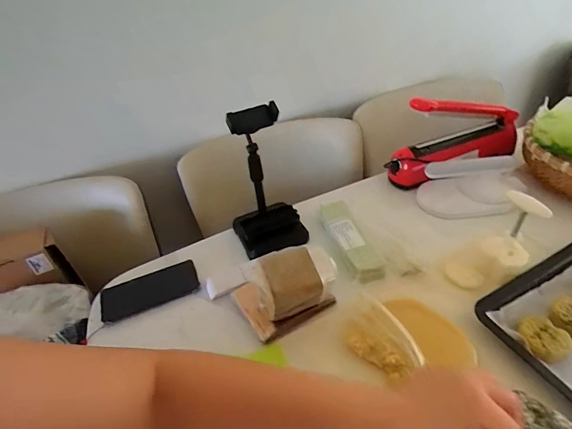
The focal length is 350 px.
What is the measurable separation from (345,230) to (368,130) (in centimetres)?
46.9

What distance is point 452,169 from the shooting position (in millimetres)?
687

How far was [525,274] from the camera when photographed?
542mm

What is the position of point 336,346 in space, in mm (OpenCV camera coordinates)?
(73, 190, 506)

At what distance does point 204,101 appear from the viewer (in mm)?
859

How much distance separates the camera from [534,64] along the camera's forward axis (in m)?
1.131

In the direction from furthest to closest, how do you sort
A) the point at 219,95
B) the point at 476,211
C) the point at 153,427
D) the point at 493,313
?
the point at 219,95 > the point at 476,211 > the point at 493,313 > the point at 153,427

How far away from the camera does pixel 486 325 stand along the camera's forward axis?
1.608 ft

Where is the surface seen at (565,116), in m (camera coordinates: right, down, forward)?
(0.501, -0.176, 0.631)

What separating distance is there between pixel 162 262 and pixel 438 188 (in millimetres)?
577

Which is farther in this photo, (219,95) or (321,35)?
(219,95)

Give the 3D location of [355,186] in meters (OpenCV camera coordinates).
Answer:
(0.157, -0.064, 0.800)

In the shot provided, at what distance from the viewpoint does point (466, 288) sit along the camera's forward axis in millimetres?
556

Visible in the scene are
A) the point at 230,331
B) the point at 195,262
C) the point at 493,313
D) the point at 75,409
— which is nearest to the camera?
the point at 75,409

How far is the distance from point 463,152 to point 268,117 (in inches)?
18.23

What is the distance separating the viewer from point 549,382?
1.461 feet

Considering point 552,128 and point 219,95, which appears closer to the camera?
point 552,128

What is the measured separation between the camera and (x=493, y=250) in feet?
1.802

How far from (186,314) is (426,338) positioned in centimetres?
37.1

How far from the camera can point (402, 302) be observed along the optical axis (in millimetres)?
512

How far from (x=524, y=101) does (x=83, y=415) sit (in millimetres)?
1455

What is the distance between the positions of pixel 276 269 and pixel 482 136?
584 millimetres

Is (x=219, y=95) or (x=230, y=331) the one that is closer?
(x=230, y=331)
